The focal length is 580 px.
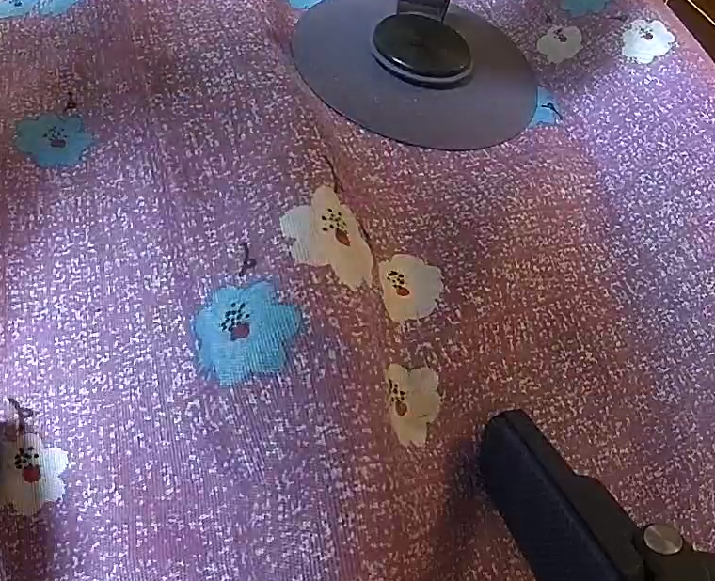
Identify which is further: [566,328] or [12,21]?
[12,21]

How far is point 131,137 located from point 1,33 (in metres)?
0.09

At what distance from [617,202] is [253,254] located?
109 mm

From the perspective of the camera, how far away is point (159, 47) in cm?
14.0

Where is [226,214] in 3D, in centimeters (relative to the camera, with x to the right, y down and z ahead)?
(-2.7, -1.6, 11.8)

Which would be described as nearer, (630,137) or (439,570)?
(439,570)

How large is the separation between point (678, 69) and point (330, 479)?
170mm

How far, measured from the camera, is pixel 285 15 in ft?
0.56

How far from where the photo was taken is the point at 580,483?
8.9 centimetres

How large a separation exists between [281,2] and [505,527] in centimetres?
16.6

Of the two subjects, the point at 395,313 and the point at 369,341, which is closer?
the point at 369,341

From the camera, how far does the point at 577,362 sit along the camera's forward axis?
130 mm

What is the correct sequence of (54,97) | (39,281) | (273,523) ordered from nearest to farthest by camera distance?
(273,523) < (39,281) < (54,97)

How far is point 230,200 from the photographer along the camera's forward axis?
11.9 cm

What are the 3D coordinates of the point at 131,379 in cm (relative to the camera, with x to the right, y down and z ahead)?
(-4.4, 1.8, 10.8)

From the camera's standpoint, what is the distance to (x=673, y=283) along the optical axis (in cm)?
14.0

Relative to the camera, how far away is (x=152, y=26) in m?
0.14

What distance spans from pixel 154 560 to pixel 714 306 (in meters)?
0.14

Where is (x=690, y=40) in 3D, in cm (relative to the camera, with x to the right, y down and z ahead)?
(12.9, -8.7, 17.6)

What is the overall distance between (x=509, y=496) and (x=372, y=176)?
8.7 centimetres

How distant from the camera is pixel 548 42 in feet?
0.61

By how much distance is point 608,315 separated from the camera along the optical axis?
137mm

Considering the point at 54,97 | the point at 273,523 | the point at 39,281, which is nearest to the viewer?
the point at 273,523
